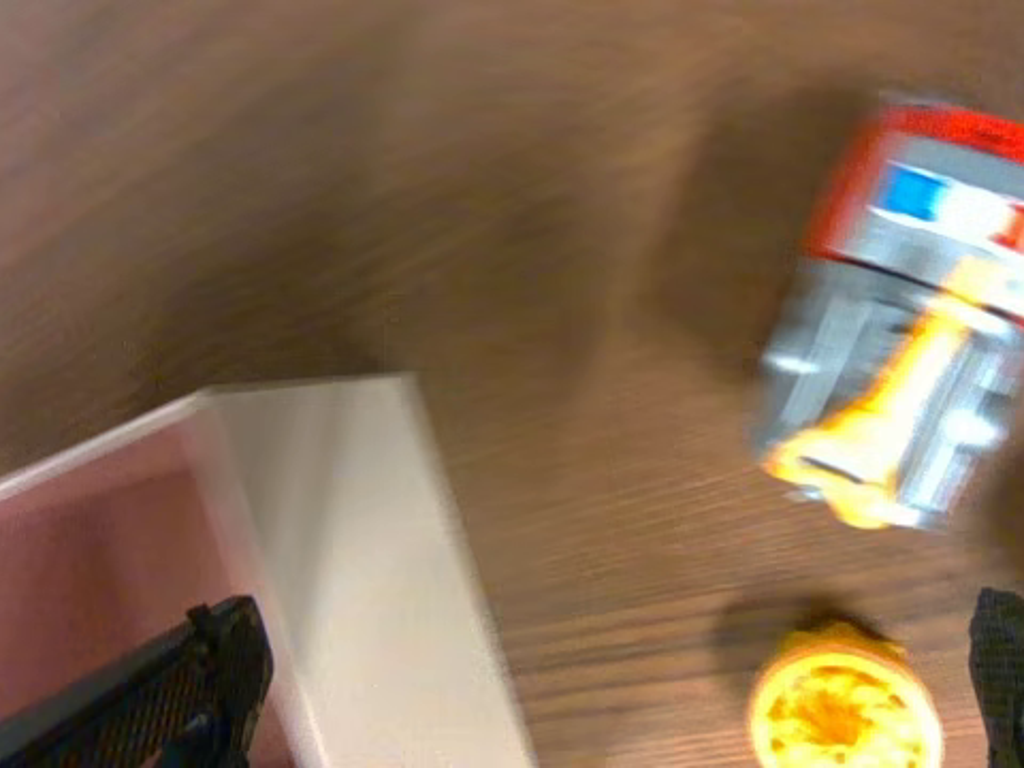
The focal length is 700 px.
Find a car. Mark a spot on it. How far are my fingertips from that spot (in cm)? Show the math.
Where the fingertips would meet: at (598, 635), depth ≈ 9.5 cm
Car: at (958, 227), depth ≈ 13.9 cm
Ahead = object depth - fingertip depth = 13.9 - 9.5 = 4.4 cm
Right of the fingertips ≈ 7.3 cm
Down from the fingertips ≈ -6.6 cm
Total distance = √(ahead² + right² + down²) = √(4.4² + 7.3² + (-6.6)²) = 10.8 cm
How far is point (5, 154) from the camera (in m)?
0.356
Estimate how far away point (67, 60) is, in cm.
33.7
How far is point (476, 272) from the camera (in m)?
0.262
